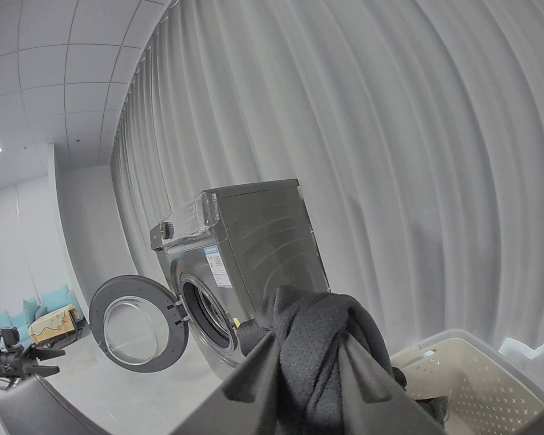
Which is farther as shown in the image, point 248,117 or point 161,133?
point 161,133

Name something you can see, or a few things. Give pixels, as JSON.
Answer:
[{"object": "black garment", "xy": [311, 367]}, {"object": "basket", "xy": [469, 389]}]

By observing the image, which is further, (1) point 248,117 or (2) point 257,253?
(1) point 248,117

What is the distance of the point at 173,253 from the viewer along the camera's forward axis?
67.9 cm

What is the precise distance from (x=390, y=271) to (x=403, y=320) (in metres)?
0.23

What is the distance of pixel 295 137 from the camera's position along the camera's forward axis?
0.73 metres

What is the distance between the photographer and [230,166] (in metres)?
1.05

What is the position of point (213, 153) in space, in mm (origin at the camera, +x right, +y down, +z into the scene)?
(-352, -384, 1151)

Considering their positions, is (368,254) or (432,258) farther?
(368,254)

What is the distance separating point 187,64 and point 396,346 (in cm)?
198.6

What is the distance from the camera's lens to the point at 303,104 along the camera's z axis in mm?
713

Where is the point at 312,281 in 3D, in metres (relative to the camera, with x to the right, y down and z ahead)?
(0.145, 0.235, 0.687)

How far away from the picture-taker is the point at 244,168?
3.378ft

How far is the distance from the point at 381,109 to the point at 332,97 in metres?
0.16

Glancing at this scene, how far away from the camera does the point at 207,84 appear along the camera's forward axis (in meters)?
1.01

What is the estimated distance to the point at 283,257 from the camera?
1.991ft

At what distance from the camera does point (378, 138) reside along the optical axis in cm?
56.6

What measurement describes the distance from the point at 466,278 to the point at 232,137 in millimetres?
1199
